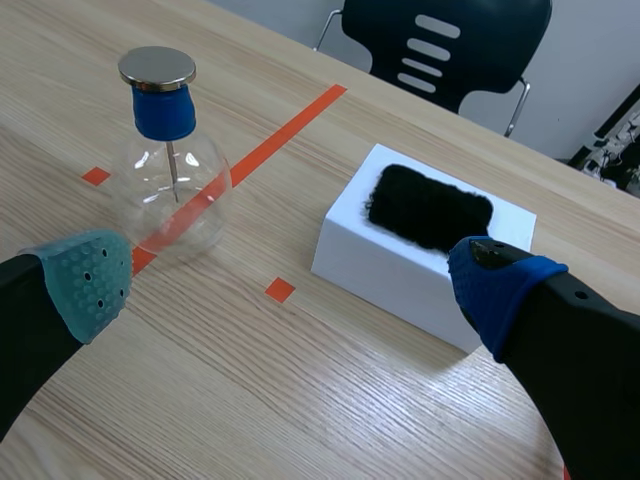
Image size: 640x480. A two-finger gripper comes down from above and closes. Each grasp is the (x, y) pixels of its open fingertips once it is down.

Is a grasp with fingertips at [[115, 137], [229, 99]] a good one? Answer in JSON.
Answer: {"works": true}

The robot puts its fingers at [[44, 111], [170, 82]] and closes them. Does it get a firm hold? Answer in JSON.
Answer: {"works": false, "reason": "slips"}

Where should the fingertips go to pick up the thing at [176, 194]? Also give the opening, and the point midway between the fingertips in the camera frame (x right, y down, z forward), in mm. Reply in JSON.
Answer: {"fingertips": [[111, 122], [216, 114]], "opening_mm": 67, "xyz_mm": [-107, -80, 260]}

